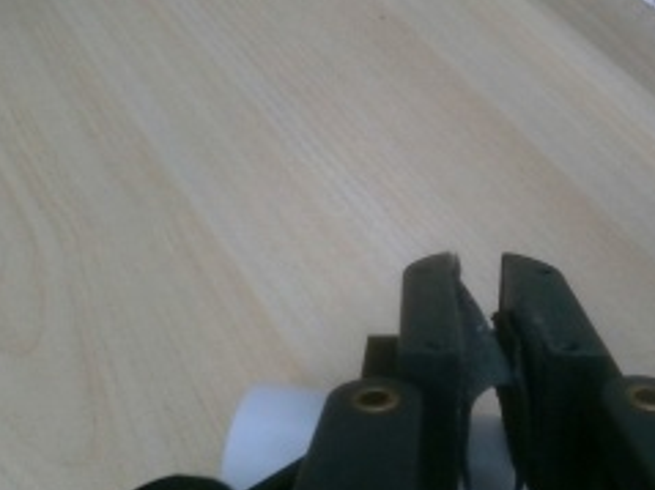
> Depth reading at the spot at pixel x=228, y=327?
13.9 cm
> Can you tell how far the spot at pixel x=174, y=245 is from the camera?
15.1 cm
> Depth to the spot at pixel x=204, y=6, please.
18.9 cm
